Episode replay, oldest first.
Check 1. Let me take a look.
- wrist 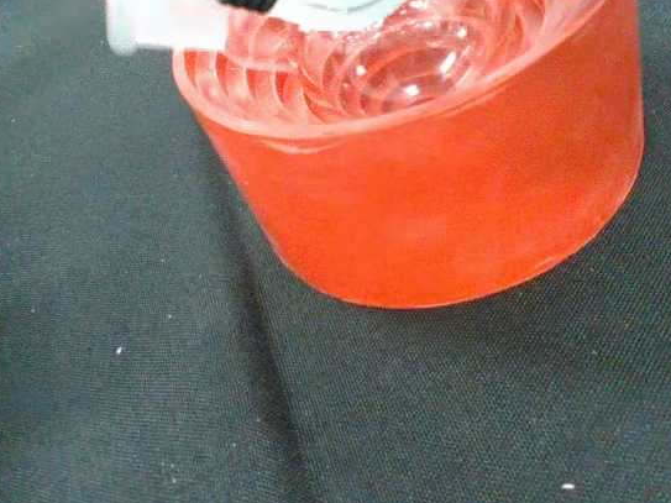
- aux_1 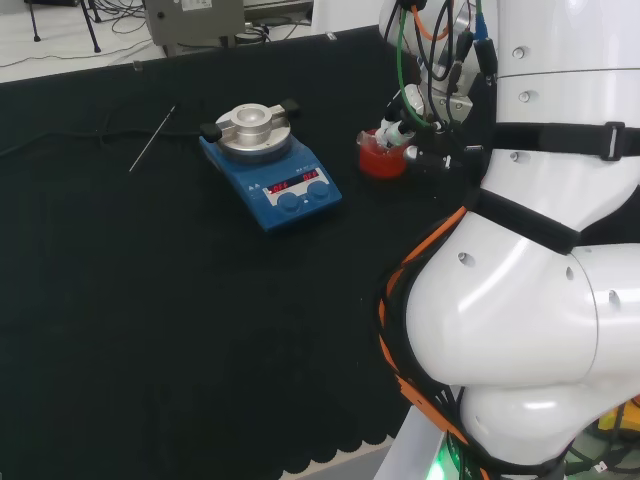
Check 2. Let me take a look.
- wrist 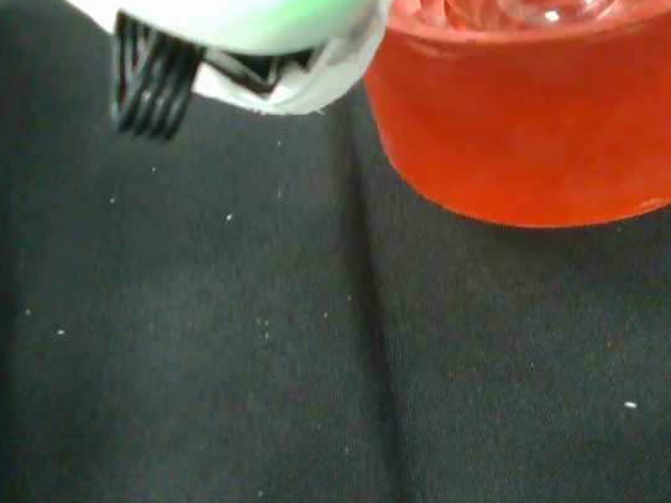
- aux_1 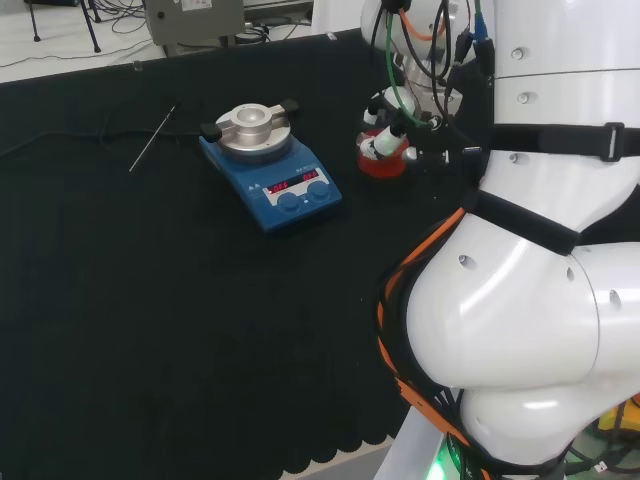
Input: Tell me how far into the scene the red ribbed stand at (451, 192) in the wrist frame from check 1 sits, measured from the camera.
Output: 0.136m
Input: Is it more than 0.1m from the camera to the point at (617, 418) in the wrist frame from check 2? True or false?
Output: true
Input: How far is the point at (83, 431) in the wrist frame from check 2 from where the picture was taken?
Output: 0.164m
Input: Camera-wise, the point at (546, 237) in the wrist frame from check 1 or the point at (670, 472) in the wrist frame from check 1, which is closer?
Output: the point at (670, 472) in the wrist frame from check 1
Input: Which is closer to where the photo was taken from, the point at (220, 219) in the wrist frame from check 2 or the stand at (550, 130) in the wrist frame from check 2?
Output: the stand at (550, 130) in the wrist frame from check 2
